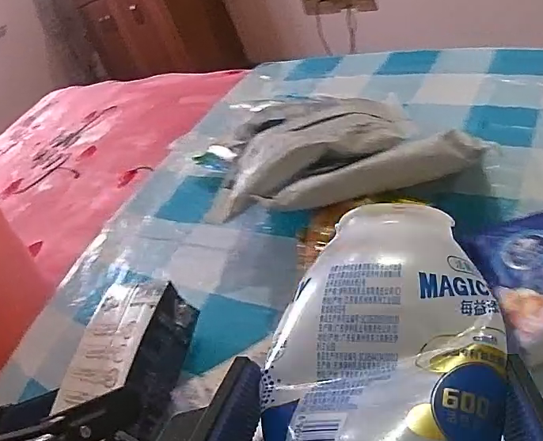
distance camera the spot at pixel (129,347)

240 millimeters.

Estimate the distance from the camera to the spot at pixel (29,32).

2493 millimeters.

Camera distance of the spot at pixel (11,247)?

386 millimeters.

What's the 3D distance the spot at pixel (414,71) to the spot at pixel (129,347)?

363 millimeters.

I'd like the distance from the camera to the spot at pixel (508,32).

1334 millimeters.

How far into the scene is the spot at pixel (54,143), counting from the camera?

1134 millimeters.

For this image, determine the depth of the spot at pixel (414,71).

448 millimeters.

